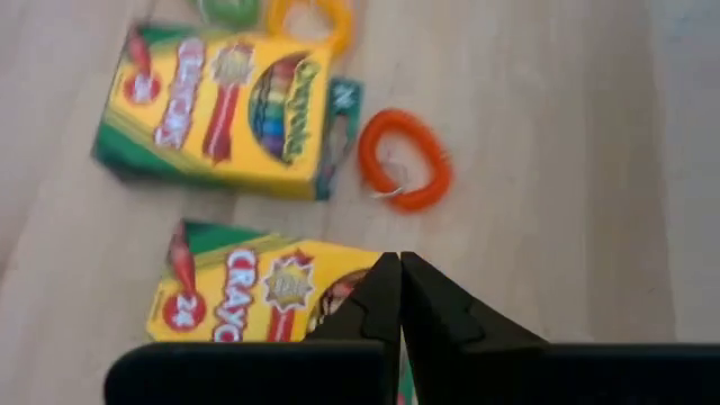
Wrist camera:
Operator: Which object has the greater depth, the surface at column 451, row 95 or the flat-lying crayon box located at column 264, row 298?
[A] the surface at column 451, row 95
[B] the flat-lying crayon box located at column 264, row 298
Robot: [A]
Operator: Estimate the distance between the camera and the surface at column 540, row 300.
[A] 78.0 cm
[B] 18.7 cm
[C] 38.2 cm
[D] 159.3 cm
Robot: [B]
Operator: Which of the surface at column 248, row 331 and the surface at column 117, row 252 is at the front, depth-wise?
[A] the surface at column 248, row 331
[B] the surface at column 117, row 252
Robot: [A]
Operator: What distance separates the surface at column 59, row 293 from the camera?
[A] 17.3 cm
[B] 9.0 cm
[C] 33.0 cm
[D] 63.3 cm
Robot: [A]
